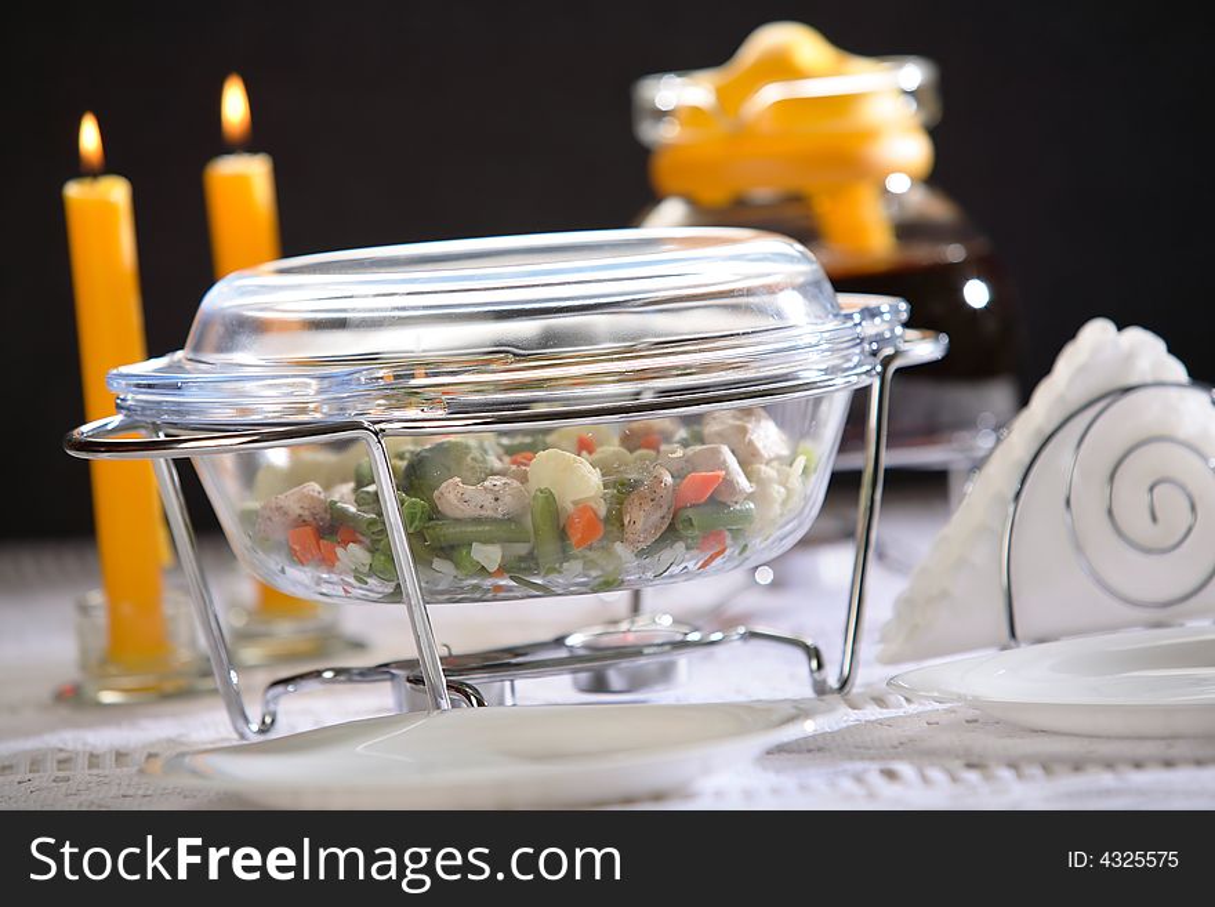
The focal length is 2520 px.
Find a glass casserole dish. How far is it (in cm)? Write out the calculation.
Position in the image: (518, 407)
Edge pixels: (124, 421), (870, 380)
Size in pixels = sqrt((870 - 124)**2 + (421 - 380)**2) = 747 px
Real size ~ 23.8 cm
Distance = focal length * real size / size in pixels = 2520 * 23.8 / 747 = 80.3 cm
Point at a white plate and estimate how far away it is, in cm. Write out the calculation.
Position in the image: (492, 757)
Edge pixels: (144, 768), (812, 724)
Size in pixels = sqrt((812 - 144)**2 + (768 - 724)**2) = 669 px
Real size ~ 19.7 cm
Distance = focal length * real size / size in pixels = 2520 * 19.7 / 669 = 74.2 cm
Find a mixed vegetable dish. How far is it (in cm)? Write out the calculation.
Position in the image: (539, 507)
Edge pixels: (249, 532), (804, 482)
Size in pixels = sqrt((804 - 249)**2 + (532 - 482)**2) = 557 px
Real size ~ 17.8 cm
Distance = focal length * real size / size in pixels = 2520 * 17.8 / 557 = 80.5 cm
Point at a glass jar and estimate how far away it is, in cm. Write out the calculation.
Position in the image: (845, 209)
Edge pixels: (725, 64), (1011, 416)
Size in pixels = sqrt((1011 - 725)**2 + (416 - 64)**2) = 454 px
Real size ~ 20.5 cm
Distance = focal length * real size / size in pixels = 2520 * 20.5 / 454 = 113.8 cm
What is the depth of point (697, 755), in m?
0.727
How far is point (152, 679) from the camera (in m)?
1.001
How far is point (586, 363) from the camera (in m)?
0.787
